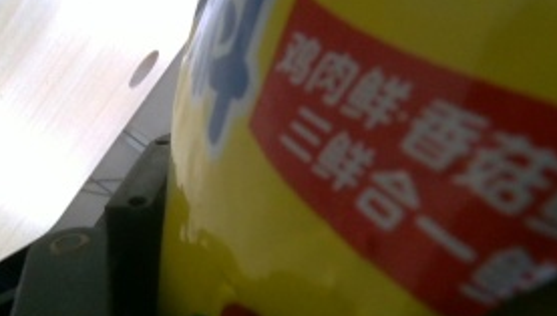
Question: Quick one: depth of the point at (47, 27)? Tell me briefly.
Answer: The point at (47, 27) is at a depth of 26.1 centimetres.

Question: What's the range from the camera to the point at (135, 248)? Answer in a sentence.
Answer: The point at (135, 248) appears at a camera distance of 8.8 centimetres.

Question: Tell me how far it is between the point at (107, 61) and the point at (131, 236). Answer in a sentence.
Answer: A straight line from the point at (107, 61) to the point at (131, 236) would be 34.4 centimetres long.

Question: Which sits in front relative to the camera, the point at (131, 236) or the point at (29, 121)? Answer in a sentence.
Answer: The point at (131, 236) and the point at (29, 121) differ in depth, and the closer of them is the point at (131, 236).

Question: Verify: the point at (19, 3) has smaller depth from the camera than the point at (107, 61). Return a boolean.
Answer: True

